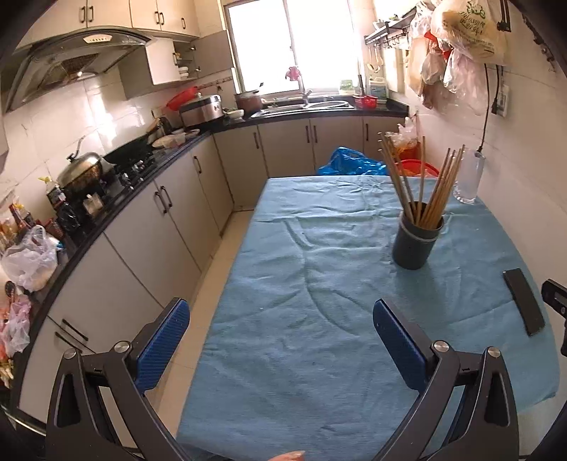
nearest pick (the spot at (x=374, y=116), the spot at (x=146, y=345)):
The spot at (x=146, y=345).
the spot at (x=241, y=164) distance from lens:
63 in.
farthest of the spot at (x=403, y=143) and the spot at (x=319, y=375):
The spot at (x=403, y=143).
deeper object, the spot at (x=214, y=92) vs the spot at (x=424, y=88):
The spot at (x=214, y=92).
